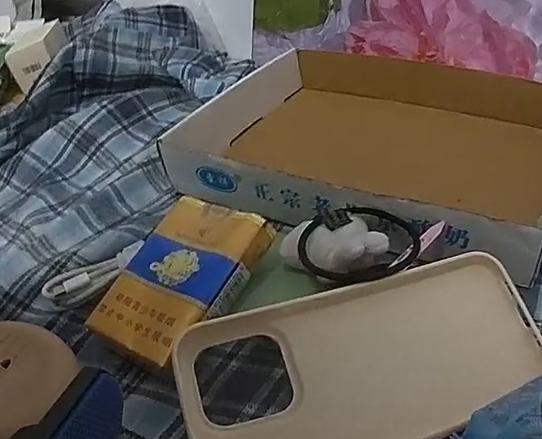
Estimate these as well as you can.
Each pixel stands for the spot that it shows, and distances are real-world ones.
What is the Euclidean distance between the point at (512, 130) and the point at (393, 135)?

9.4cm

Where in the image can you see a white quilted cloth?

No white quilted cloth in view, so I can't say.

How far from the point at (381, 312) is the point at (157, 330)?

9.5cm

